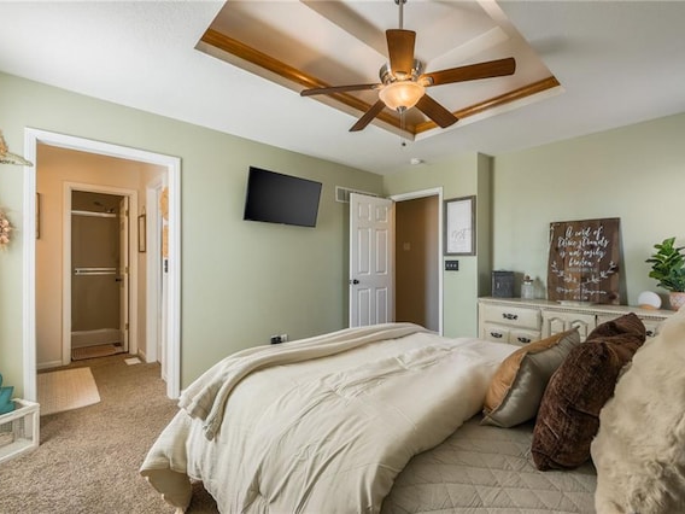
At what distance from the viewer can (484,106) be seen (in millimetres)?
2844

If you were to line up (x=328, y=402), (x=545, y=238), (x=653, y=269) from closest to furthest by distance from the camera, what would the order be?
(x=328, y=402), (x=653, y=269), (x=545, y=238)

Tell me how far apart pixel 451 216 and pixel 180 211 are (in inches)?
114

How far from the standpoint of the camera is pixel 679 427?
2.28 ft

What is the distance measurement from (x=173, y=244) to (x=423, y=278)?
378 centimetres

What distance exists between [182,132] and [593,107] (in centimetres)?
341

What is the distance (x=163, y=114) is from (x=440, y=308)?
347cm

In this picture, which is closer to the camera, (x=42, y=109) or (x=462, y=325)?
(x=42, y=109)

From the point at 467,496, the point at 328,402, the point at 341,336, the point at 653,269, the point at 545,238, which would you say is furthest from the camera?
the point at 545,238

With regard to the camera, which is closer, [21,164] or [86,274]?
[21,164]

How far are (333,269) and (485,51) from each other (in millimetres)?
2647

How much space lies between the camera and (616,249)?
305 cm

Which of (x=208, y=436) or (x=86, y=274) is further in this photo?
(x=86, y=274)

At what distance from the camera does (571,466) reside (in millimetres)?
937

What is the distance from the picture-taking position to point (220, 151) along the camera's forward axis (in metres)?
3.17

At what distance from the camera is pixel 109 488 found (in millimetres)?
1758

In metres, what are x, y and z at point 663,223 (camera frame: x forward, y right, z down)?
(2.85, 2.69, -0.28)

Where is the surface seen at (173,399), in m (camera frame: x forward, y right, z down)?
(2.89, -1.47, 1.24)

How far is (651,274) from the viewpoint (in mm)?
2739

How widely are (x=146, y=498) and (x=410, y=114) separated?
336 centimetres

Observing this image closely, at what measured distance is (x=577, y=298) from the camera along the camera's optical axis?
3198 millimetres

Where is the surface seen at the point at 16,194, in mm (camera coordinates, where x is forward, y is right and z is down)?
(2221, -2197, -418)

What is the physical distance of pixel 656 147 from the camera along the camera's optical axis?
2876 mm
